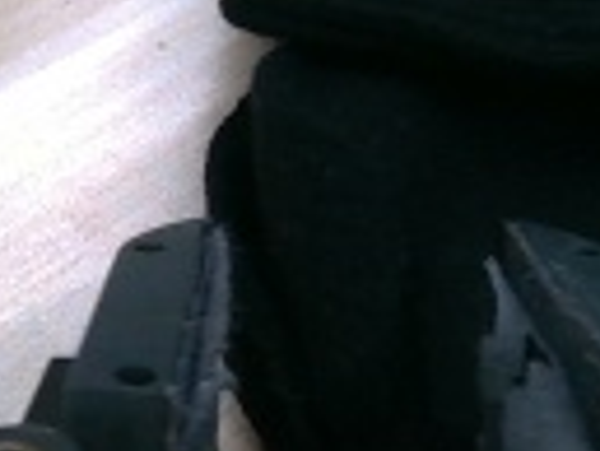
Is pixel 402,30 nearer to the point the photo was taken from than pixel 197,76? yes
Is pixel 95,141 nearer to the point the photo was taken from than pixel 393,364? no
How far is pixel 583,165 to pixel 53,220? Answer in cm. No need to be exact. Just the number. 7
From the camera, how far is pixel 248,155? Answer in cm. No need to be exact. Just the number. 12
